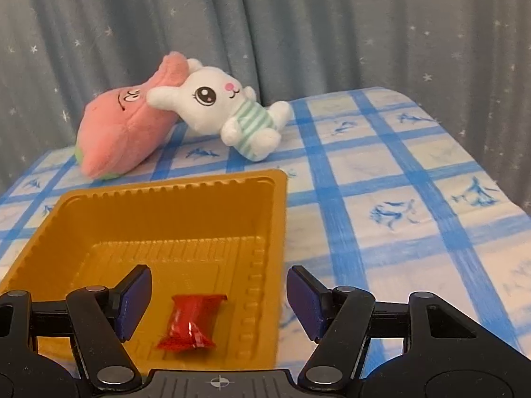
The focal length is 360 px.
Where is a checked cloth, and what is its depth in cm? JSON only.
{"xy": [433, 219], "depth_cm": 31.9}
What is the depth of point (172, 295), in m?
0.33
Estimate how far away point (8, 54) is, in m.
0.69
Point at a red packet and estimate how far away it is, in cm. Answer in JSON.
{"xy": [191, 322], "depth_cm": 26.4}
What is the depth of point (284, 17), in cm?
61.3
